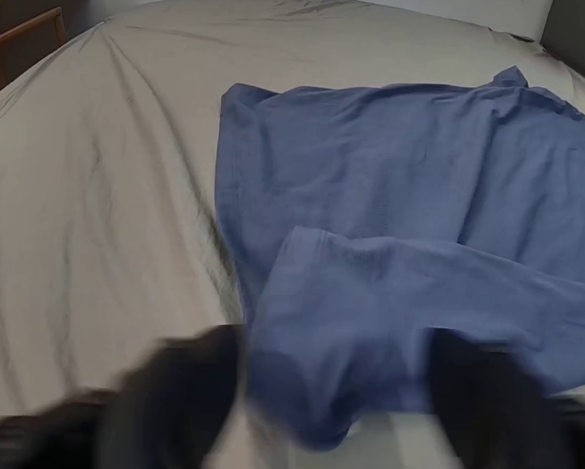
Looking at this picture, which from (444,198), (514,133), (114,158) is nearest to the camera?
(444,198)

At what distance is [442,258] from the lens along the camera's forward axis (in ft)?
0.566

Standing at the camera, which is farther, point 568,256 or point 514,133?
point 514,133

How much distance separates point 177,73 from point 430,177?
1.336 ft

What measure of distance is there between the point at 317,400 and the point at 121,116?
37.8 cm

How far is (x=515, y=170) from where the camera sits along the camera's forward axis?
0.258 meters

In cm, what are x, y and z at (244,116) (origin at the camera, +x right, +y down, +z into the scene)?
(-5.6, -12.9, 31.5)

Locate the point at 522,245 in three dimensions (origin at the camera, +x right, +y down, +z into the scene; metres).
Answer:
(0.184, 0.015, 0.198)

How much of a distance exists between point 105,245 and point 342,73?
40.0cm

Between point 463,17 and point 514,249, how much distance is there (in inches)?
54.80

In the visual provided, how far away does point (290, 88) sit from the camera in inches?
14.92

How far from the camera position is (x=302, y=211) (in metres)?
0.222

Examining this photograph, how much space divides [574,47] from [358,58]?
1.222 metres

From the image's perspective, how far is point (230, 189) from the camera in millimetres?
247

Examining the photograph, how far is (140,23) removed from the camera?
2.296ft

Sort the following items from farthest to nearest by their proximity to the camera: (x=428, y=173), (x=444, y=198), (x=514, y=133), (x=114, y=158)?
1. (x=514, y=133)
2. (x=114, y=158)
3. (x=428, y=173)
4. (x=444, y=198)

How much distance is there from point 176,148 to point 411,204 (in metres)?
0.230

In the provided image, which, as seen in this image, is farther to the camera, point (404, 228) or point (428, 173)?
point (428, 173)

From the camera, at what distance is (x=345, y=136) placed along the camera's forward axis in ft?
0.938

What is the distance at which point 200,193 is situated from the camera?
24.8cm

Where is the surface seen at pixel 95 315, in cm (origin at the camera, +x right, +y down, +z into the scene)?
(-13.6, 5.8, 17.8)

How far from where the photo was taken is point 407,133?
293mm

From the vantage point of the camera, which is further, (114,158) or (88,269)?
(114,158)
